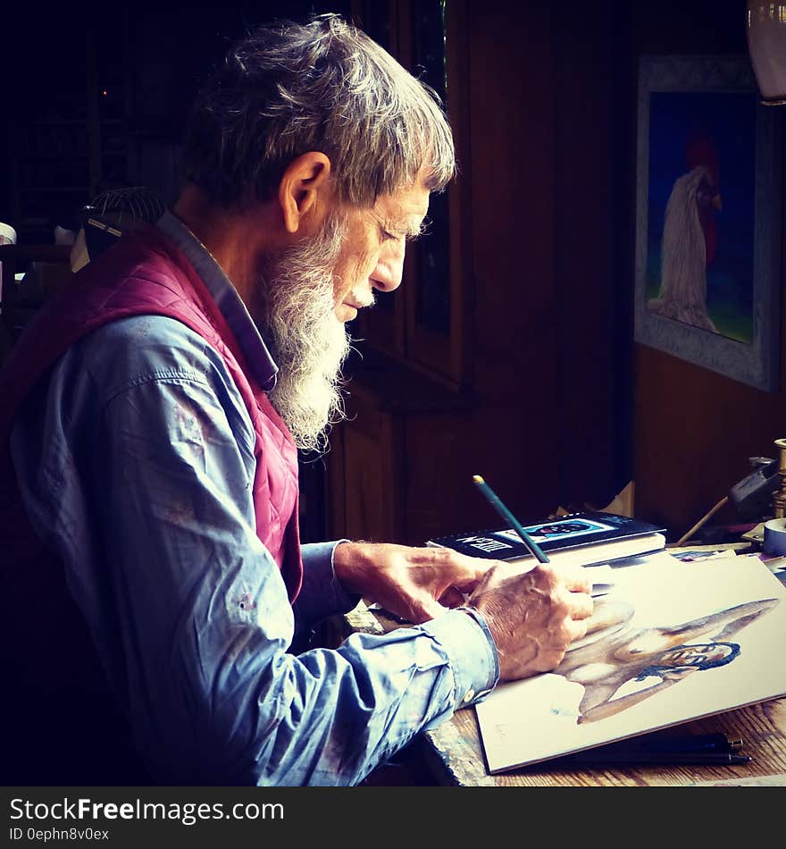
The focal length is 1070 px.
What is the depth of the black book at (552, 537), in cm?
152.1
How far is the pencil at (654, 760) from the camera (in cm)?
102.7
